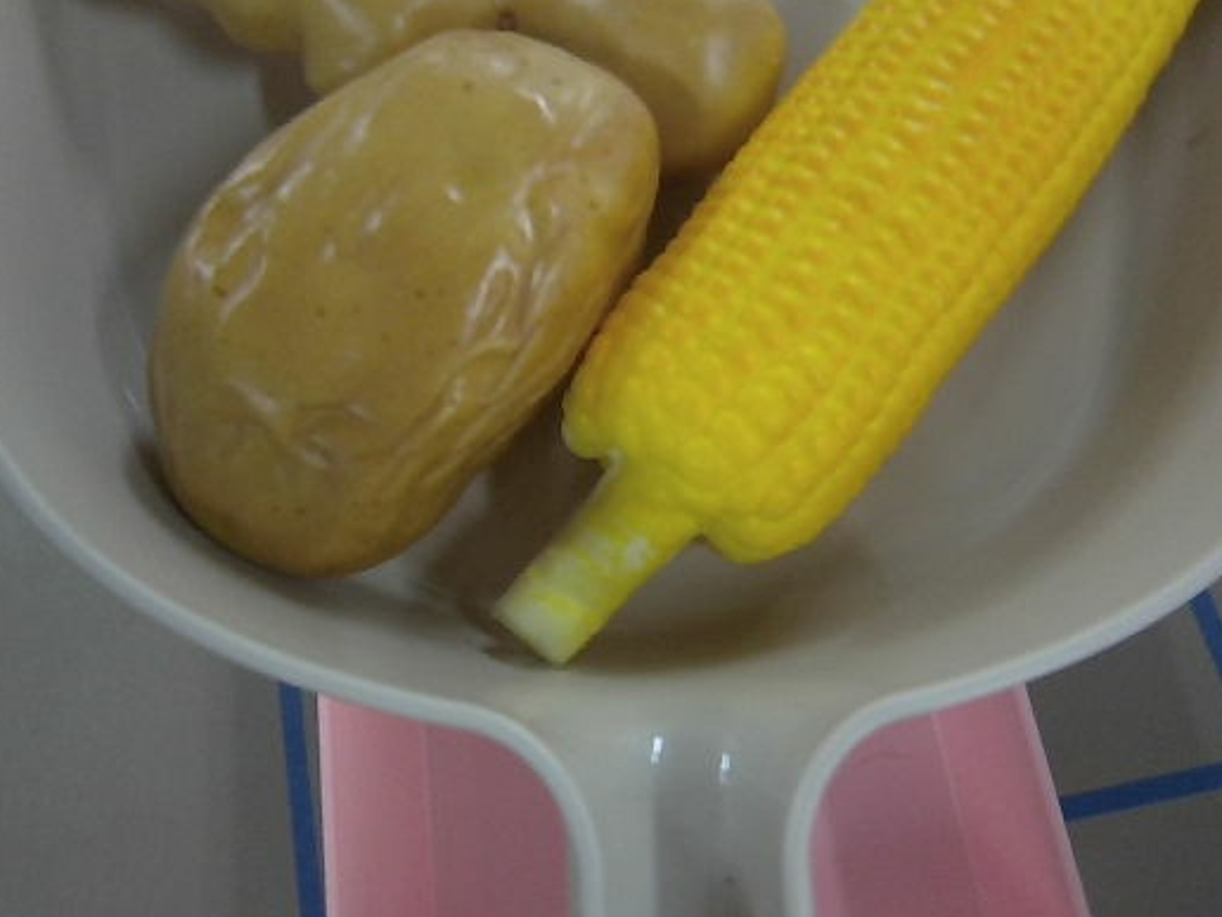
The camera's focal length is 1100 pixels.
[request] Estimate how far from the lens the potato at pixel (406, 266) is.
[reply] 15.6 centimeters
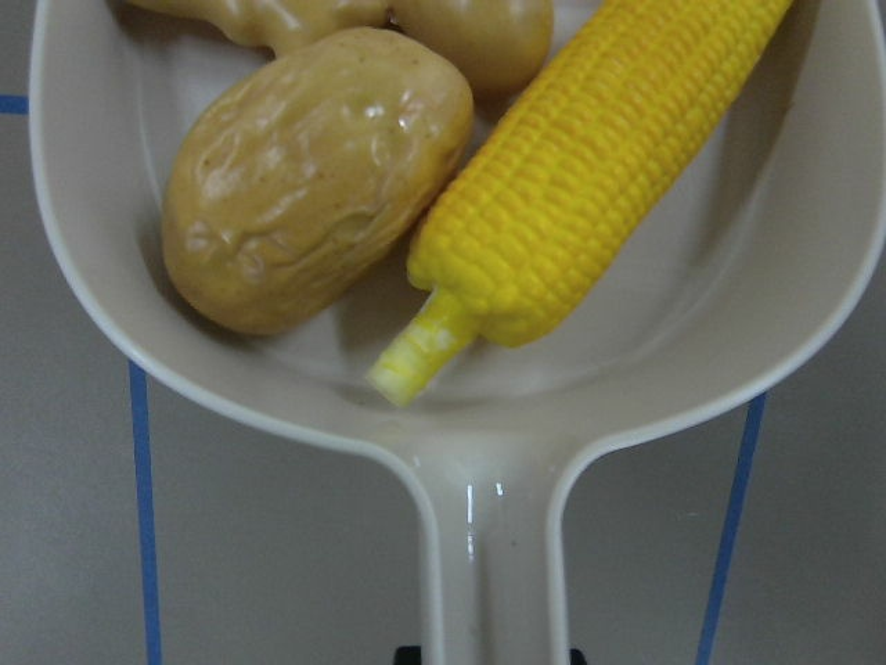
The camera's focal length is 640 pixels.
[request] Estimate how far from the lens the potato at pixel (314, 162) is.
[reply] 15.1 centimeters
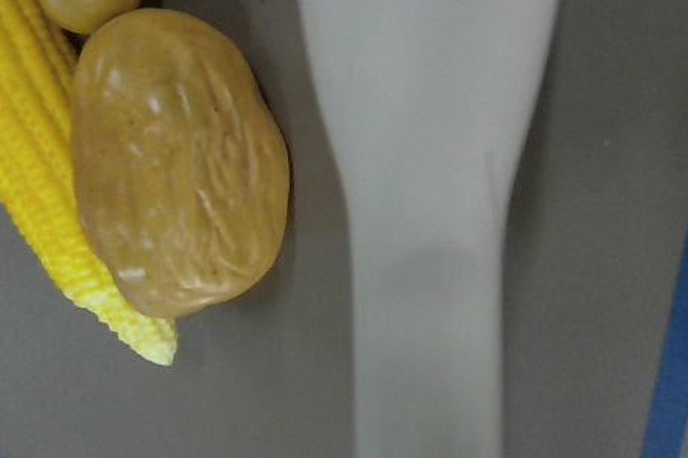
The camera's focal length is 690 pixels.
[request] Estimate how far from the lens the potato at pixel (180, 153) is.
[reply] 18.6 centimeters
